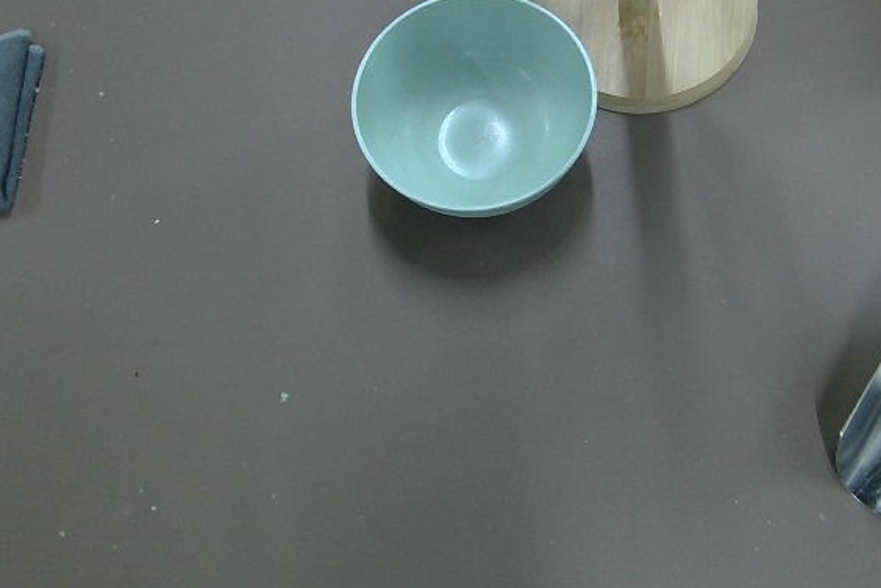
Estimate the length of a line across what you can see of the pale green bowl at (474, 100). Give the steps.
True size ~ 13.3 cm
Edge pixels: (352, 103), (595, 103)
Apparent size = 595 - 352 = 243 px
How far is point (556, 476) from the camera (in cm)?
38.6
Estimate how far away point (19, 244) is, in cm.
44.4
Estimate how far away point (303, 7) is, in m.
0.481
